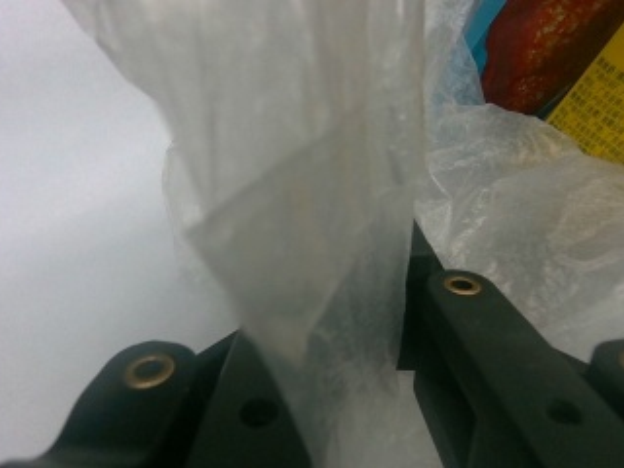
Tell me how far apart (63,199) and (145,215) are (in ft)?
0.10

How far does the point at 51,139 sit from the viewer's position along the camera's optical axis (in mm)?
159

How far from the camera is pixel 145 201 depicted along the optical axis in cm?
14.9

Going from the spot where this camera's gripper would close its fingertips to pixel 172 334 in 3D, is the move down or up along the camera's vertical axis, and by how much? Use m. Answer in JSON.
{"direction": "down", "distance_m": 0.024}

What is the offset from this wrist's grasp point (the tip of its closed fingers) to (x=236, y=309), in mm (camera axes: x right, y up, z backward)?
(-33, -14, -1)

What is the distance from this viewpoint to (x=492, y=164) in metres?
0.13

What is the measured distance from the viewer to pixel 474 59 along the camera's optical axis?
0.440ft

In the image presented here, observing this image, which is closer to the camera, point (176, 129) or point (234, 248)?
point (234, 248)

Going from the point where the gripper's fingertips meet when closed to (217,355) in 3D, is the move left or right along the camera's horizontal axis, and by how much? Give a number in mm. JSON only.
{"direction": "left", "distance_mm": 27}

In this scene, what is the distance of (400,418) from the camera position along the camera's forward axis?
9.5 centimetres

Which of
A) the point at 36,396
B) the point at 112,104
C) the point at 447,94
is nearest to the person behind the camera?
the point at 36,396

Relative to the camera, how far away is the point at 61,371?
0.12 m

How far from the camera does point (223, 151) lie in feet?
0.43

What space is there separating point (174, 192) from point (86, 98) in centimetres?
6.6

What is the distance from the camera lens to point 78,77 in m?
0.18

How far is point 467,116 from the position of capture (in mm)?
136

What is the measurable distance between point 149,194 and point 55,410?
0.237 ft

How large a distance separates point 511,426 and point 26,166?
6.64 inches

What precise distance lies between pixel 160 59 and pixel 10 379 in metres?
0.11

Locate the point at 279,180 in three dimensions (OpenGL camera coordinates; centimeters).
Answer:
(-0.9, 1.5, -11.5)

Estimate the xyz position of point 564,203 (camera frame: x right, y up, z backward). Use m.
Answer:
(0.073, 0.009, -0.120)

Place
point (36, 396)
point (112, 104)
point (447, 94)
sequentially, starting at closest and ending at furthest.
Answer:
point (36, 396)
point (447, 94)
point (112, 104)

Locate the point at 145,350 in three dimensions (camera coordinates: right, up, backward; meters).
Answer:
(-0.025, -0.017, -0.063)

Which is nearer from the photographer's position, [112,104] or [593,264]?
[593,264]

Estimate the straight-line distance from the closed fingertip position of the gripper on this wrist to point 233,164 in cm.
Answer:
4.8

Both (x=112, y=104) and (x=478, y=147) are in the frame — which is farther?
(x=112, y=104)
